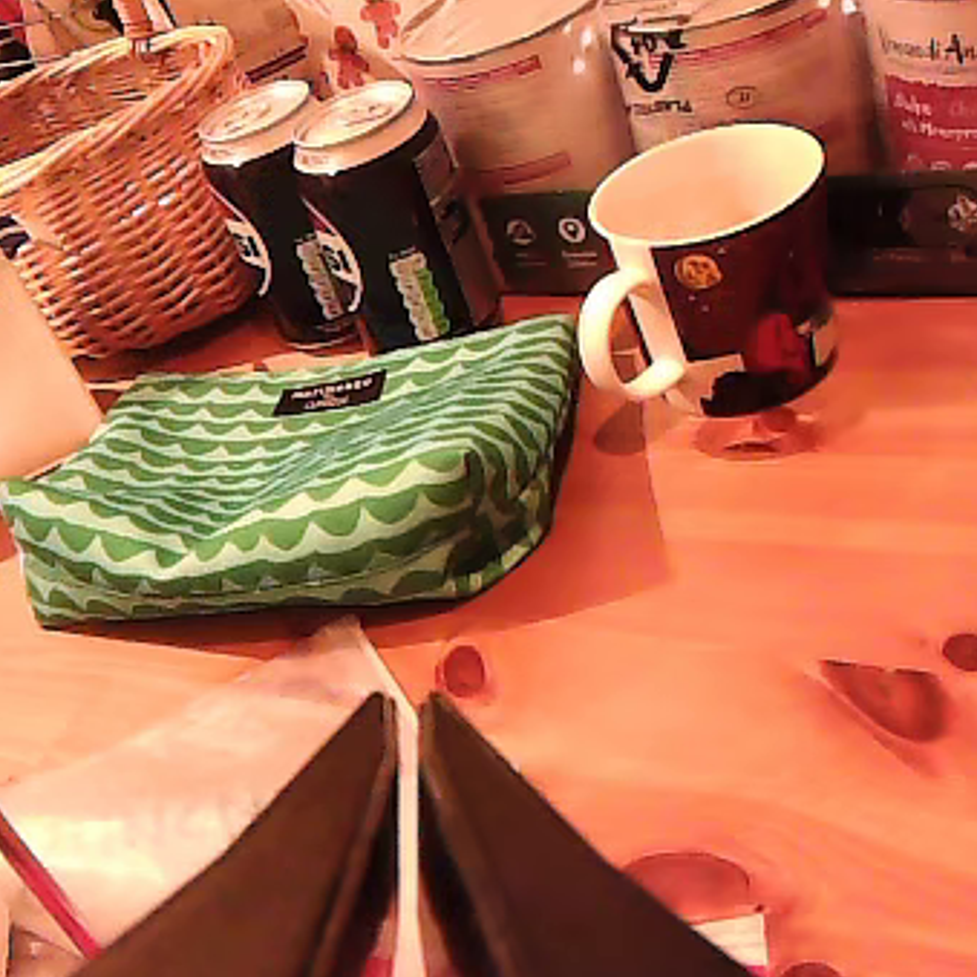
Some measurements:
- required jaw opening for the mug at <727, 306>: 7 cm.
